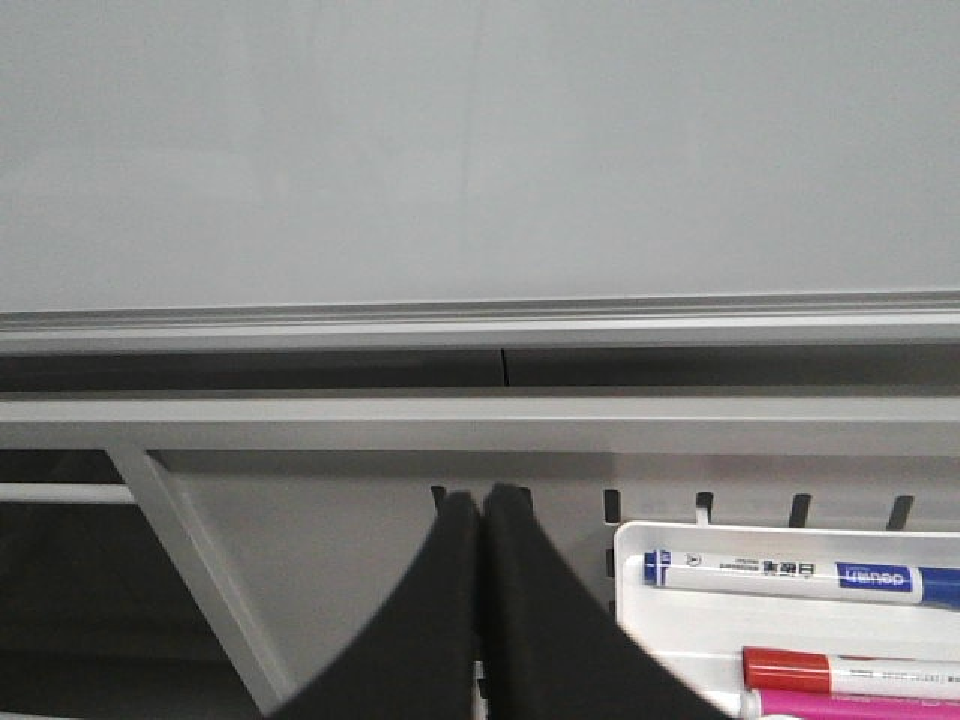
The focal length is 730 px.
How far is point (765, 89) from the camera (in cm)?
20.5
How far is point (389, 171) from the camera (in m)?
0.233
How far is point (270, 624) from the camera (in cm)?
42.9
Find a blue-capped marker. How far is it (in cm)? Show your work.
Pixel: (668, 569)
Opposite edges: (800, 597), (803, 559)
Span in the image = √((803 - 800)² + (597 - 559)²) = 38 px
Real span ≈ 1.6 cm
Depth = focal length · real span / span in the image = 730 · 1.6 / 38 = 30.7 cm
